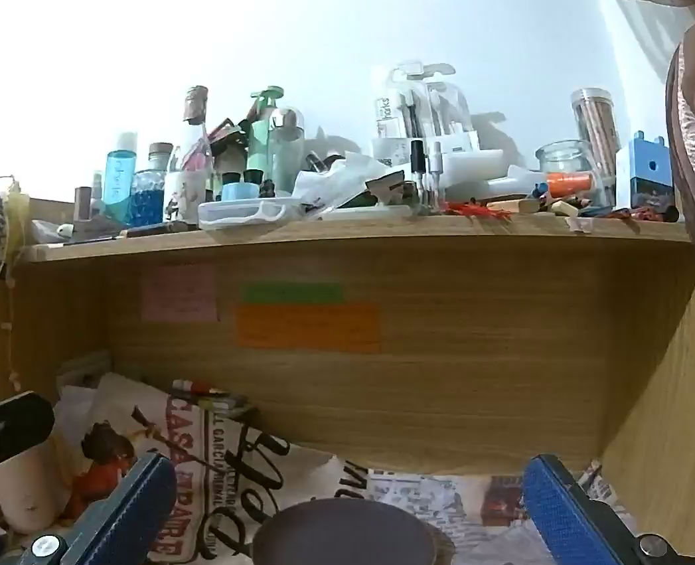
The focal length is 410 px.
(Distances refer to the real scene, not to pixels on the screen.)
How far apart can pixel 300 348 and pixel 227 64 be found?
46.8 cm

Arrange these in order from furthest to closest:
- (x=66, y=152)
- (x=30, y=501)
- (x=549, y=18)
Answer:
(x=66, y=152)
(x=549, y=18)
(x=30, y=501)

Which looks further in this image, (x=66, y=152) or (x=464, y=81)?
(x=66, y=152)

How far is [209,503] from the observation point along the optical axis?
44.3 cm

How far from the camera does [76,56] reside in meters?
0.665

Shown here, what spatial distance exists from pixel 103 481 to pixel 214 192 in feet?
1.298

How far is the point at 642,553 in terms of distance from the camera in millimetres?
51

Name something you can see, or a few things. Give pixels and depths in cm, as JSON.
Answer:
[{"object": "dark round plate", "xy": [345, 544], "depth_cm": 38.0}]

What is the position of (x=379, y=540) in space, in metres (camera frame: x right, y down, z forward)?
(0.035, 0.280, 0.384)

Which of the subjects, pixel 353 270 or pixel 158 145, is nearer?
pixel 158 145

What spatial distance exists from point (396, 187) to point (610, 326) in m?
0.359

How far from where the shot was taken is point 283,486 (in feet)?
1.557

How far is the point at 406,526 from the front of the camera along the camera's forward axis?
397 mm

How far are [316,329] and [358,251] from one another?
117mm

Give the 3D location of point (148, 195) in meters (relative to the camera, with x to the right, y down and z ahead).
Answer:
(-0.213, -0.100, 0.401)

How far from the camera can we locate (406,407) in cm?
51.4

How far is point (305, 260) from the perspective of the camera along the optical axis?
54.2 cm

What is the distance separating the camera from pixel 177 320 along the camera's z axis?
58.6 cm
